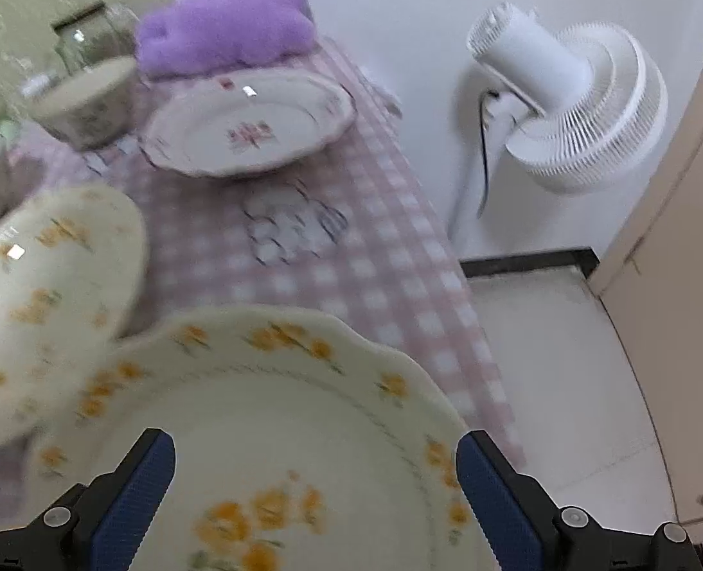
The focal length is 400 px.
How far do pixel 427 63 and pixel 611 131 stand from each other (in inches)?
12.60

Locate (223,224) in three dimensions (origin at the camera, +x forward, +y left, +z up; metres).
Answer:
(0.256, 0.085, 0.042)

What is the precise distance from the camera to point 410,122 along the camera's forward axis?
2.149 feet

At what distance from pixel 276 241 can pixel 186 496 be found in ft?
0.520

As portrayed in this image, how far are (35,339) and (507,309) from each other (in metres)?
1.097

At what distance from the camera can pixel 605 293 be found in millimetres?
1055

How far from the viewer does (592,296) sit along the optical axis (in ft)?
3.632

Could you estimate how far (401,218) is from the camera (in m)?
0.259

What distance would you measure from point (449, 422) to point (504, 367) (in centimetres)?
92.1

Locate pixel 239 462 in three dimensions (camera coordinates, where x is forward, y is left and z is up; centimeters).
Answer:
(15.8, 4.9, -7.8)

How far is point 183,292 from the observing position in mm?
221

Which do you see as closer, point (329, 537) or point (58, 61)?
point (329, 537)

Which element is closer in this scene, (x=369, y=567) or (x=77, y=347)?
(x=369, y=567)

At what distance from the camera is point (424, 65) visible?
56.7 centimetres

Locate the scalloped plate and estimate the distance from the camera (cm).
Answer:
(292, 504), 14.9 cm

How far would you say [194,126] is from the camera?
0.316 m

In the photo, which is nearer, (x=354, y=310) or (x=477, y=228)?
(x=354, y=310)

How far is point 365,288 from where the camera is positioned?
0.737 ft
